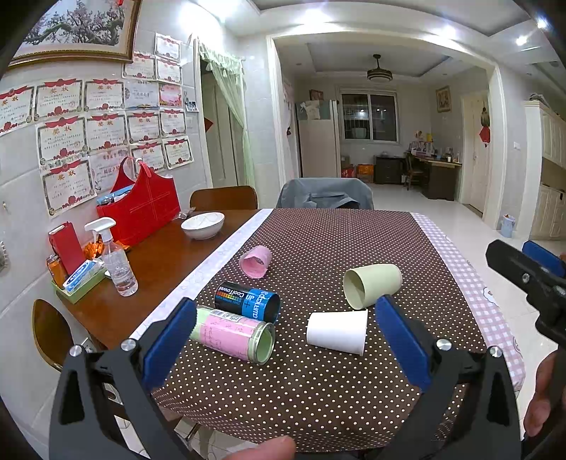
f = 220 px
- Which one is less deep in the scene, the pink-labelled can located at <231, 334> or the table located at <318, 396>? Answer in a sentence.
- Pretty sure it's the table.
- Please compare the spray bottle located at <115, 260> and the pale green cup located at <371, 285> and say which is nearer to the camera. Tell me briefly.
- The pale green cup, by the look of it.
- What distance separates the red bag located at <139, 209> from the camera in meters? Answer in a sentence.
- The camera is 0.768 m from the red bag located at <139, 209>.
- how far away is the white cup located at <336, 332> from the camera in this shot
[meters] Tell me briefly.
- Approximately 0.266 m.
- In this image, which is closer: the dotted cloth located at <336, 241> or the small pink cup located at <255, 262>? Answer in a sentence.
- It's the small pink cup.
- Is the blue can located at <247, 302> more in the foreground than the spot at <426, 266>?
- yes
